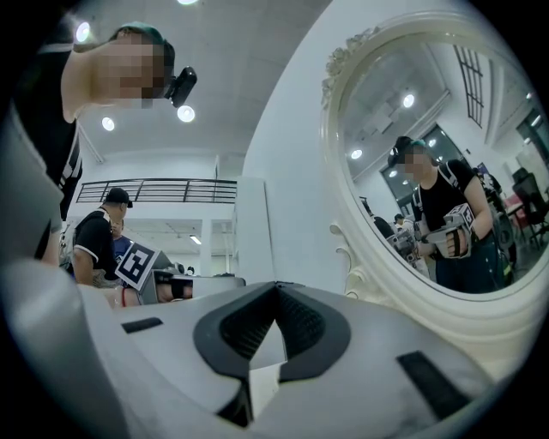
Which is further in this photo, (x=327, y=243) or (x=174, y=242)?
(x=174, y=242)

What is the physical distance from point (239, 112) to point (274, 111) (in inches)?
148.38

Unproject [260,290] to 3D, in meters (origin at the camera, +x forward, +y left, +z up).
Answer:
(0.093, 0.011, -0.059)

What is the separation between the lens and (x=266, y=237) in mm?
1008

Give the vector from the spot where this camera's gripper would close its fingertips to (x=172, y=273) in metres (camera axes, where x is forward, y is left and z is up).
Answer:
(0.048, 0.146, -0.035)

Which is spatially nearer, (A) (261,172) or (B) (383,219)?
(B) (383,219)

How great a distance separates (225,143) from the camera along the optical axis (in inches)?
171.41

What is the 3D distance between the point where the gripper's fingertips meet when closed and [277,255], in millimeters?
793

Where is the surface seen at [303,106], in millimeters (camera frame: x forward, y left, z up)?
(584, -157, 606)

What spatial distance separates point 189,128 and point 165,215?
3139mm

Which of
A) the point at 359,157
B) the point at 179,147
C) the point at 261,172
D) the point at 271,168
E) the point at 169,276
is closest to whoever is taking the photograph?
the point at 169,276

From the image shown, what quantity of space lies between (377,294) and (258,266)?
78.8cm

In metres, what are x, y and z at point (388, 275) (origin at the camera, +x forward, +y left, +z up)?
(0.175, -0.203, -0.108)

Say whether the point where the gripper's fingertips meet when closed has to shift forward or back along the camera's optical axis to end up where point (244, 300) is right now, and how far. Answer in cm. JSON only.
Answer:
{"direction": "back", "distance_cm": 3.1}

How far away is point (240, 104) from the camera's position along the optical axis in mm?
3416

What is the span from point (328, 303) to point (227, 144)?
5.471m

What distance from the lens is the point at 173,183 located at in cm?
320.6

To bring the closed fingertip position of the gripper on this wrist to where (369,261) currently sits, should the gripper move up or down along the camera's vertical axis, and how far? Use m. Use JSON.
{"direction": "down", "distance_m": 0.038}

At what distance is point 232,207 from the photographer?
3.453 m

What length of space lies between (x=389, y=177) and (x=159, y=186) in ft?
14.973

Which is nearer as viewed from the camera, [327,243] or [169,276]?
[169,276]

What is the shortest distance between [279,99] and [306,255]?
4.384ft

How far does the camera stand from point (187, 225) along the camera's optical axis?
11.200 feet

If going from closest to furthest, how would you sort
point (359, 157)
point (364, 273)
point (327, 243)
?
1. point (364, 273)
2. point (359, 157)
3. point (327, 243)

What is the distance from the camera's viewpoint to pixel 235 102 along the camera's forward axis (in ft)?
10.917

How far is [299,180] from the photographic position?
63.1 centimetres

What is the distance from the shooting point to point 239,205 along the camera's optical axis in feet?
3.469
